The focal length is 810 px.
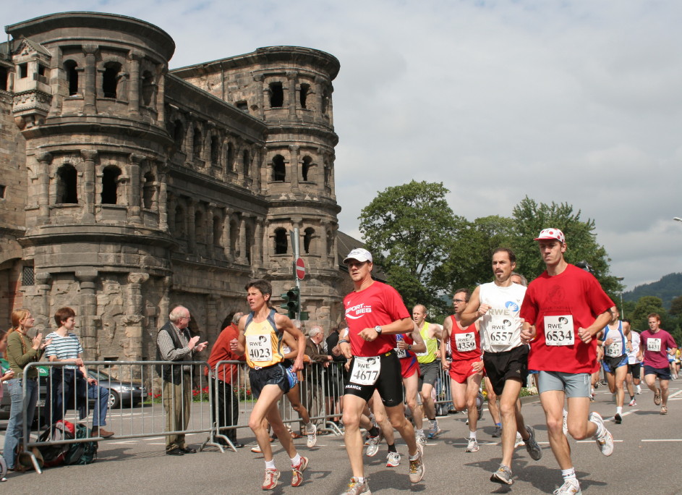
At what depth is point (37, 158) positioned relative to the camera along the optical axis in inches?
1093

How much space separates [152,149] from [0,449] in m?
19.5

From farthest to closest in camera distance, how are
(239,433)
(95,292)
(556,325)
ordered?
(95,292) > (239,433) > (556,325)

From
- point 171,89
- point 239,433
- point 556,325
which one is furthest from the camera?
point 171,89

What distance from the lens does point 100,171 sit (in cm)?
2794

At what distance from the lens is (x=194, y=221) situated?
35.0 metres

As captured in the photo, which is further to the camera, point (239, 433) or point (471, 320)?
point (239, 433)

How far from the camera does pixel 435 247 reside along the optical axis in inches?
2009

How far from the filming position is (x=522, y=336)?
21.9 ft

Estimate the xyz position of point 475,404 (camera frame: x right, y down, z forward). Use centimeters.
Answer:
(168, 196, 1013)

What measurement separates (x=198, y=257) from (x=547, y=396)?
2930 cm

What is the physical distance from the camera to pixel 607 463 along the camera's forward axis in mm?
8062

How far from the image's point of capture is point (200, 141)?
118 ft

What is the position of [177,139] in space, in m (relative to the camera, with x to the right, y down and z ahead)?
(-6.98, -4.62, 34.56)

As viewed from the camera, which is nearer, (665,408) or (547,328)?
(547,328)

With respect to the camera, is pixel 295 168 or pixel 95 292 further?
pixel 295 168

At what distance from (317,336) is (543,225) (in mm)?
40865

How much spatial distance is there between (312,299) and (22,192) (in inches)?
634

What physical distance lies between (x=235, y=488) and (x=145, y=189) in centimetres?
2309

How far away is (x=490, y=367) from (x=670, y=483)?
2097 mm

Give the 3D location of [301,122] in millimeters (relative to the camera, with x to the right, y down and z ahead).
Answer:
(-1974, -6305, 40906)

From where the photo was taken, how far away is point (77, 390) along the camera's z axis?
33.4 feet

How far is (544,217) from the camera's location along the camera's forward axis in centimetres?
5356
